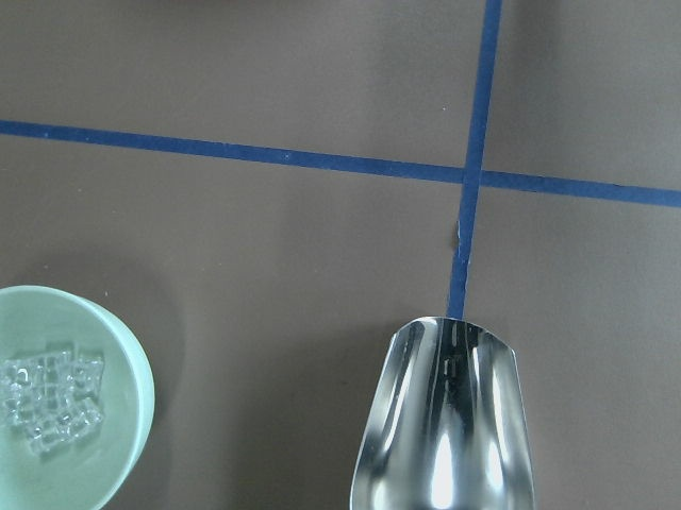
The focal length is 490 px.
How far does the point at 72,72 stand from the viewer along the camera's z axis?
34.0 centimetres

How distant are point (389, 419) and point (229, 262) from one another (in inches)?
5.52

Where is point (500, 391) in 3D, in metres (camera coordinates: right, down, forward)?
(0.092, 0.080, 0.285)

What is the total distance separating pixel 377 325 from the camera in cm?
30.9

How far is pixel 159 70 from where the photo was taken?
1.097 feet

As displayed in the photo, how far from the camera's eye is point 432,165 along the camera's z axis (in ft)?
1.025

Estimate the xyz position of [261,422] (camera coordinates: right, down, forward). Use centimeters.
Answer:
(-5.1, 10.7, 31.2)

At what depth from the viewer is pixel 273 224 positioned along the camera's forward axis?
1.050 ft

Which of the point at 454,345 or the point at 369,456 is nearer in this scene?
the point at 369,456

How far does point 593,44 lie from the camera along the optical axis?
0.308 metres

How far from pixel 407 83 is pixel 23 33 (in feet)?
0.894

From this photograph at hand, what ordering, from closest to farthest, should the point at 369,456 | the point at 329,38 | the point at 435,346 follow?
the point at 369,456, the point at 435,346, the point at 329,38

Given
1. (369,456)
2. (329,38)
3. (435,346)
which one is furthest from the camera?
(329,38)

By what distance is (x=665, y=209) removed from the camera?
0.976ft

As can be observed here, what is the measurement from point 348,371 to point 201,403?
98 mm

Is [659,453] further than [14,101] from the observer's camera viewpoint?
No

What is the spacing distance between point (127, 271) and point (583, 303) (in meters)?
0.292

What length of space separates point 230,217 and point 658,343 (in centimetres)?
27.5

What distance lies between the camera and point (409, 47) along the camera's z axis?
31.9 cm

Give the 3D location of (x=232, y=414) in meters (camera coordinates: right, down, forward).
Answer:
(-0.070, 0.103, 0.314)

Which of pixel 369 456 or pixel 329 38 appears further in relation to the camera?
pixel 329 38

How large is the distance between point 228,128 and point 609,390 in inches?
11.41

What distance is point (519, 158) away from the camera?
308 mm
